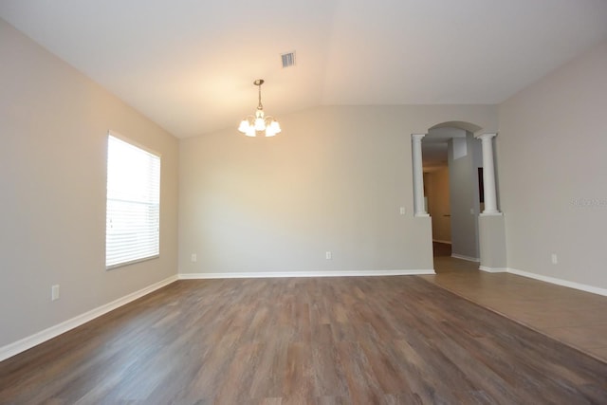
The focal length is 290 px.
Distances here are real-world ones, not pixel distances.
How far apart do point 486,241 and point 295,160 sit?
3697 mm

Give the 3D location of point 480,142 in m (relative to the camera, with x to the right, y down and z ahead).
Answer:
(3.92, -1.33, 6.34)

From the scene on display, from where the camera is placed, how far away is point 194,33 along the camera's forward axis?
2699 mm

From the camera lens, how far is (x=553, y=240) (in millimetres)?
4133

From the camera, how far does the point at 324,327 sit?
257 cm

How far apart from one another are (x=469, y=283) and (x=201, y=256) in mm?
4287

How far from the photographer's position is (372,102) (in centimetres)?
511

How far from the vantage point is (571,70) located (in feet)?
12.5

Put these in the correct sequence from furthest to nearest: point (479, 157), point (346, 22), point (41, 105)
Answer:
point (479, 157) → point (346, 22) → point (41, 105)

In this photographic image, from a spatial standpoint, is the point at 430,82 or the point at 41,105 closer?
the point at 41,105

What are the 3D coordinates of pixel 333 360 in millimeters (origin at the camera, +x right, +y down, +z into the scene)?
(205, 1085, 1957)

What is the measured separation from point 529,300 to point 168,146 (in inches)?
214

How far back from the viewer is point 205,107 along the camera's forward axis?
4.22 metres

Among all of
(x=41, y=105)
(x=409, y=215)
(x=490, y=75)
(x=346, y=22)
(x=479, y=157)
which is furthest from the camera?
(x=479, y=157)

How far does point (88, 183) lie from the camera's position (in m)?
2.92

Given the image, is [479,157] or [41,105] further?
[479,157]

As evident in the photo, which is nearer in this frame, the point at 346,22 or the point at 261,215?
the point at 346,22

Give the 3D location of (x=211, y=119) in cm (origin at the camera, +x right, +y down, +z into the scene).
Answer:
(-148, -135, 463)

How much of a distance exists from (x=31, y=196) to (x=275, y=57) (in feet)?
8.96

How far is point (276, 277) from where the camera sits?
4.91 metres

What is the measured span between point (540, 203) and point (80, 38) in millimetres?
5999

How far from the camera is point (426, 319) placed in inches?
108

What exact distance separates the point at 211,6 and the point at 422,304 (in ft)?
11.8
